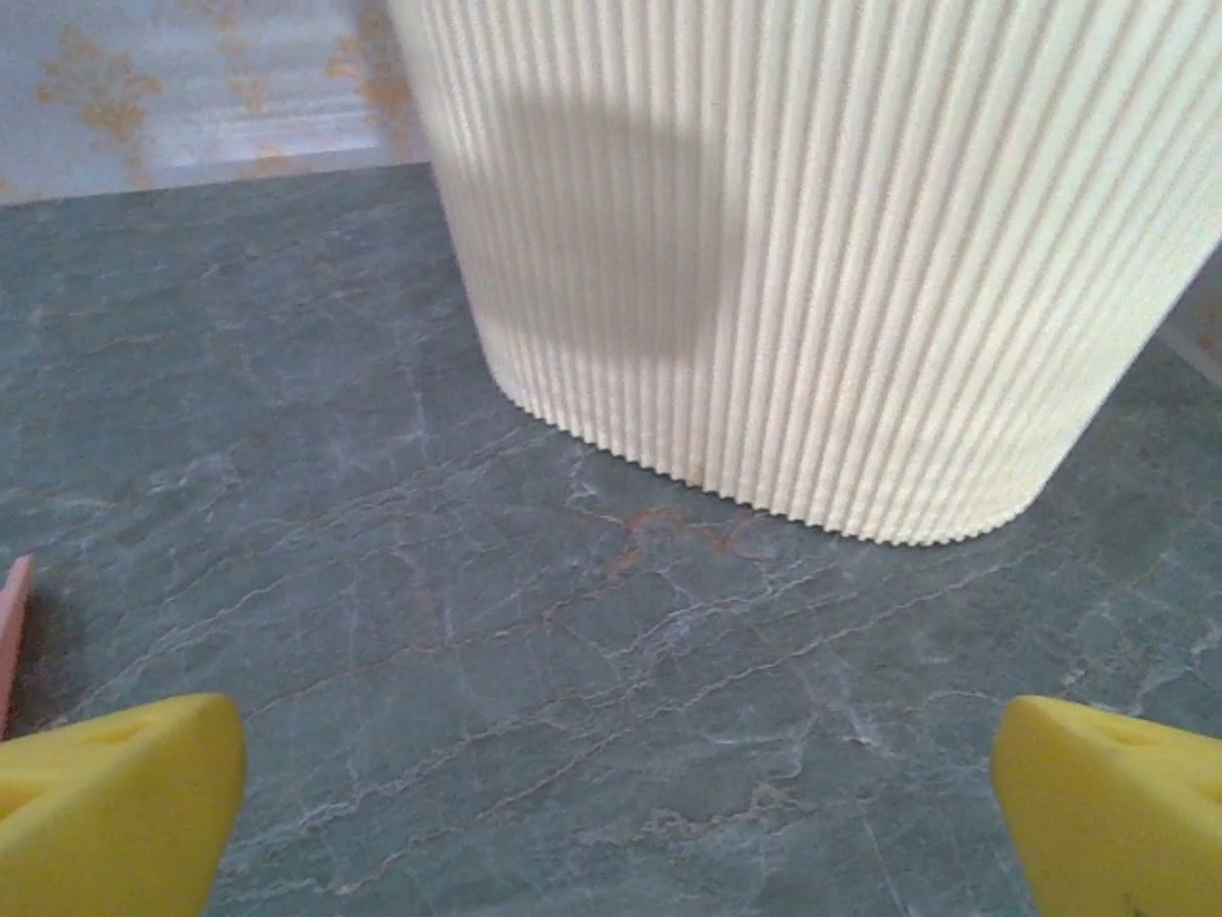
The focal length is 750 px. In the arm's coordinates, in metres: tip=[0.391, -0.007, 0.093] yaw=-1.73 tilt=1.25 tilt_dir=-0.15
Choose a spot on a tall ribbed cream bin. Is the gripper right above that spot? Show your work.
Tall ribbed cream bin: pixel (802, 251)
Where the gripper would land: (637, 910)
Error right in the image ≈ 0.038 m
Error up in the image ≈ 0.095 m
Image right, in the arm's axes = (cos(yaw), sin(yaw)) = (cos(-1.73), sin(-1.73)) = (-0.159, -0.987)
Image up, in the arm's axes = (-sin(yaw), cos(yaw)) = (0.987, -0.159)
Move = error right * image right + error up * image up = 0.038 * (-0.159, -0.987) + 0.095 * (0.987, -0.159) = (0.088, -0.053) m
New position = tip + move = (0.391, -0.007) + (0.088, -0.053) = (0.479, -0.060) m
Distance to move = sqrt(0.088^2 + (-0.053)^2) = 0.103 m
Lined up (within 0.02 m)? 0.103 >= 0.02, so no
